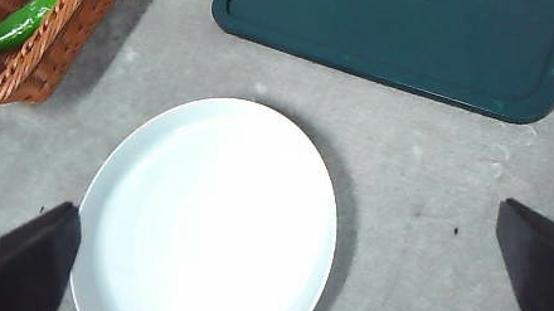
> Would a gripper starting at the left edge of the image have more or less risk of hitting the green pepper at column 8, row 34 than one at the right edge?
More
> In an unaltered print of this photo, which half, right or left, should you tell a friend to check for the green pepper at column 8, row 34?
Left
